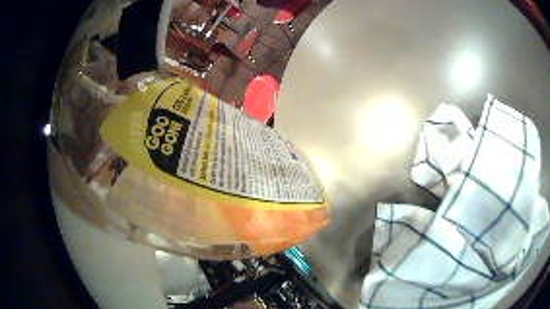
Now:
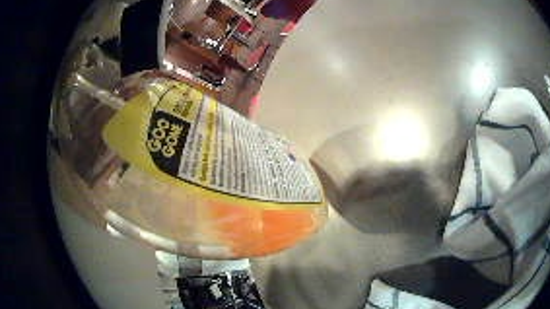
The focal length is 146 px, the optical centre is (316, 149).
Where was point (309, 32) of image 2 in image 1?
[322, 41]
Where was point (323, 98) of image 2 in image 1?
[340, 100]
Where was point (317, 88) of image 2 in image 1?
[335, 92]
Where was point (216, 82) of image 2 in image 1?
[202, 68]
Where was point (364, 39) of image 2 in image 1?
[367, 60]
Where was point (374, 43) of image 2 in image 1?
[374, 64]
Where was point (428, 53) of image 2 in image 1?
[408, 77]
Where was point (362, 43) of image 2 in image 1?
[366, 63]
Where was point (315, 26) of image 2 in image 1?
[326, 36]
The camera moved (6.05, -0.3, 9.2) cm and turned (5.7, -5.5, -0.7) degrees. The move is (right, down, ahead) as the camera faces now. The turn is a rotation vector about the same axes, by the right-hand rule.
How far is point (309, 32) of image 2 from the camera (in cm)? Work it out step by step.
Match in image 1: (322, 41)
Lens distortion: too large to triangulate
Depth by eye ~ 24.0 cm
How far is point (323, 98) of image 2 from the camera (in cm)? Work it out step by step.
Match in image 1: (340, 100)
Lens distortion: small
Corrected for the turn = (340, 100) rotated by (-5.7, 5.5, 0.7) degrees = (354, 115)
Parallax in x = 354 - 323 = 31 px
Pixels from centre = 354 - 316 = 38 px
Depth = (focal length * move right - pixels from centre * move ahead) / parallax = (146 * 6.05 - 38 * 9.2) / 31 = (883.3 - 349.6) / 31 = 533.7 / 31 = 17.2 cm
